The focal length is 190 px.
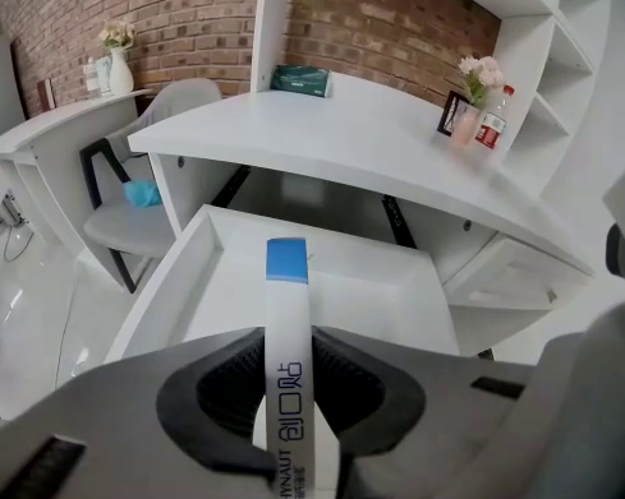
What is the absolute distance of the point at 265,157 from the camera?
0.127m

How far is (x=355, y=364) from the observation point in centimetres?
7.0

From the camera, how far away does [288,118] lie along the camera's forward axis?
201mm

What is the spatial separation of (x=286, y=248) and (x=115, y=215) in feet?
2.150

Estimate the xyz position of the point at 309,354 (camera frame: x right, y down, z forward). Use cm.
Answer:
(0.0, 5.3, 9.2)

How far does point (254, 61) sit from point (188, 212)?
372 mm

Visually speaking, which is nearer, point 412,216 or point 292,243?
point 292,243

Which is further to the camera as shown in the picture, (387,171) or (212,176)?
(212,176)

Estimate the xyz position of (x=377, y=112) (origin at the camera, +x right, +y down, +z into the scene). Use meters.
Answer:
(0.189, -0.368, 0.444)

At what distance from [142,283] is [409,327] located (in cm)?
105.3

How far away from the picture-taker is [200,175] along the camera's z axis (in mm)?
232

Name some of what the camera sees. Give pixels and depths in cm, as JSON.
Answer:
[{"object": "open drawer", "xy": [380, 286], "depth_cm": 31.5}, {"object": "slim white box", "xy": [288, 286], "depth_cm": 10.1}, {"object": "white bench", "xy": [362, 144], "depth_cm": 17.4}]

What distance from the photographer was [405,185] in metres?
0.137

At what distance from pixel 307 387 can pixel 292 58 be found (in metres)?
0.827

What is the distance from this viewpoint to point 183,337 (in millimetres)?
201

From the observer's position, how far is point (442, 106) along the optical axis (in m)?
0.561

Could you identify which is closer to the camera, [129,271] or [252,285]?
[252,285]

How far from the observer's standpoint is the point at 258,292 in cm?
26.4
